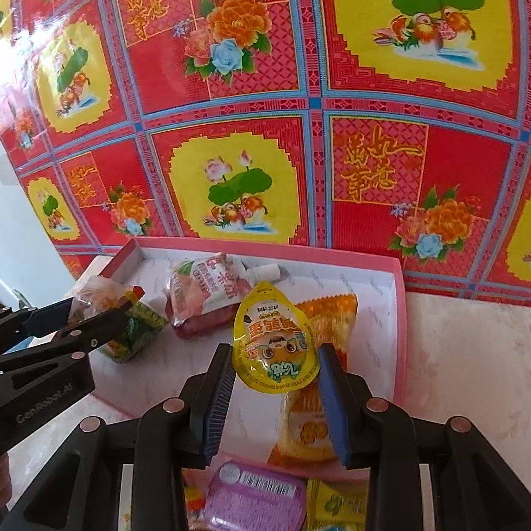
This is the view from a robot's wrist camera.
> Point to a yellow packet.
x=336, y=504
